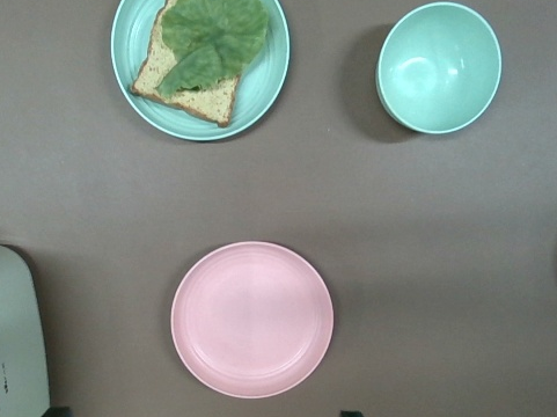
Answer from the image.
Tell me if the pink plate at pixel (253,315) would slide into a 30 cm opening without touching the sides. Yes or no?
Yes
